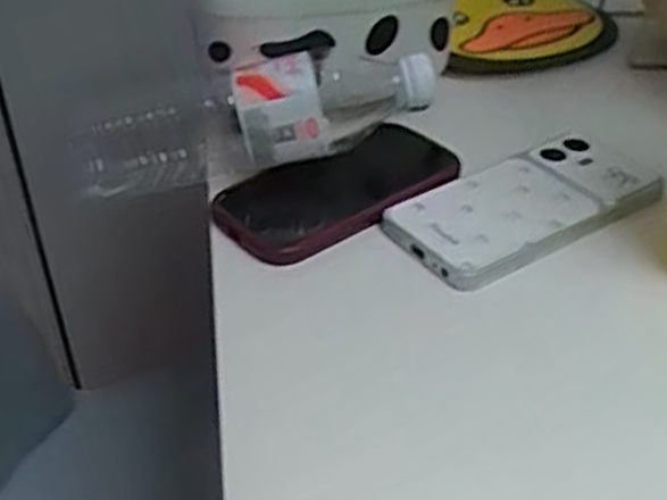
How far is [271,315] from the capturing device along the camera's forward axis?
0.521 meters

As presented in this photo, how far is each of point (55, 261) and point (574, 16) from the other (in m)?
0.486

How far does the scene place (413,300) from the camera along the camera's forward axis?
55.8cm

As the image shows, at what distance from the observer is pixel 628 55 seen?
0.703 metres

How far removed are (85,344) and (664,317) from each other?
0.539m

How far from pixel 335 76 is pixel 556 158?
15.3 cm

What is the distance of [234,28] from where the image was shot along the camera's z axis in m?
0.557

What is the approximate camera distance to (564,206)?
1.729 feet

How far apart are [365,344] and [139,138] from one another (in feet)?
0.642

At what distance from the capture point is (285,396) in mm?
568

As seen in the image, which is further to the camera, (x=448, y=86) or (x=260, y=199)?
(x=448, y=86)

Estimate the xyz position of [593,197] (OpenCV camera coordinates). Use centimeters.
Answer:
(15.9, -3.2, 53.8)

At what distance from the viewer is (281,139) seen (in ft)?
1.747

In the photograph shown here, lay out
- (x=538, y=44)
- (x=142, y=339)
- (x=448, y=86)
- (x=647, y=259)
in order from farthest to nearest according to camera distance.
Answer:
(x=142, y=339), (x=538, y=44), (x=448, y=86), (x=647, y=259)

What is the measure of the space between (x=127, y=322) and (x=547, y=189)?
432 millimetres

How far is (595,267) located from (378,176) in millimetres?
173

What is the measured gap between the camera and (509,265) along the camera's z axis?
484mm

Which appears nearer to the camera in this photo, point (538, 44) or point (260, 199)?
point (260, 199)

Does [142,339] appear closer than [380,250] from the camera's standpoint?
No

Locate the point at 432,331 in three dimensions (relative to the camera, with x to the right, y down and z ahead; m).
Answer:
(0.064, 0.053, 0.569)

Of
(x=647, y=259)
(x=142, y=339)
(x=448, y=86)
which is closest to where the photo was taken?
(x=647, y=259)

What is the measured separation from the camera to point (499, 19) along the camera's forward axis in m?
0.757

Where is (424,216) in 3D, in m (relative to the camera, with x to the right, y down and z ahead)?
(0.054, -0.020, 0.518)
